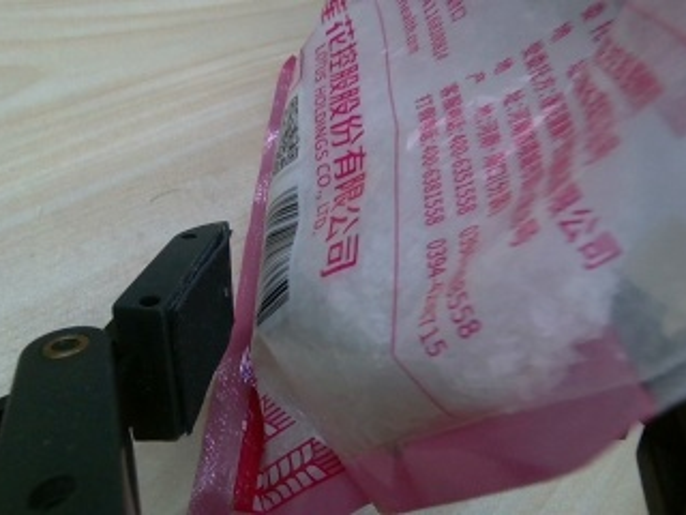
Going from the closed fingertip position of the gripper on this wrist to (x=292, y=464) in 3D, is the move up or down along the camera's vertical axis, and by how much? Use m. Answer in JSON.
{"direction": "down", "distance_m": 0.037}

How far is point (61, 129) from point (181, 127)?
3.5 centimetres

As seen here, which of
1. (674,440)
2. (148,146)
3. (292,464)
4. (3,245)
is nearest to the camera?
(674,440)

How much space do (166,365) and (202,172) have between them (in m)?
0.088

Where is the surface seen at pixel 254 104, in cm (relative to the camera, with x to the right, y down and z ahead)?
(-3.3, -5.6, 17.0)

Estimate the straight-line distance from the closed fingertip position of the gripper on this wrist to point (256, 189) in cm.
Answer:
5.6

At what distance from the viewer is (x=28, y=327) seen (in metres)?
0.106

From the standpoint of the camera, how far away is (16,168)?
126 millimetres

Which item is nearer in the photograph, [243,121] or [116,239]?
[116,239]

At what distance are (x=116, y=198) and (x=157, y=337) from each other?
0.249ft

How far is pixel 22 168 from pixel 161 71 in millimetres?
60

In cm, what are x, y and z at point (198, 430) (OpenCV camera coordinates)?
(-3.1, 3.7, 9.9)

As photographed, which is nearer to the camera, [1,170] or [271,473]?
[271,473]

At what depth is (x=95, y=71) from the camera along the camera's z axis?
0.502ft

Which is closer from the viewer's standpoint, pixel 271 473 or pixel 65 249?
pixel 271 473

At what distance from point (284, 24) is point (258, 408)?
0.170m

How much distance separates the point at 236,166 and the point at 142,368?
93 millimetres

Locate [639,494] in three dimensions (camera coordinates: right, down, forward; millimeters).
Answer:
(87, 69, 136)

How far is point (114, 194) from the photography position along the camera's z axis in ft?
0.432

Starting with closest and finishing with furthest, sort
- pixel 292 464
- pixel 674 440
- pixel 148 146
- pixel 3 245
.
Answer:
pixel 674 440
pixel 292 464
pixel 3 245
pixel 148 146

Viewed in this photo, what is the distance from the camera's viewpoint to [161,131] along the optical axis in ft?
0.489

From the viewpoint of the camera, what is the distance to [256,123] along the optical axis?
0.541ft

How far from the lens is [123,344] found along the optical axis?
0.237 ft

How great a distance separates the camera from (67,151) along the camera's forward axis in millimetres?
134

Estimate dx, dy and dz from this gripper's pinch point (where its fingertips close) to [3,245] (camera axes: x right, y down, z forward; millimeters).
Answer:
(-93, -5, 2)

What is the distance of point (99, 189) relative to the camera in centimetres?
13.1

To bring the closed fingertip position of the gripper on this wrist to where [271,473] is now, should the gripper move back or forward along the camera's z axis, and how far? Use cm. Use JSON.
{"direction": "back", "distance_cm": 2.1}
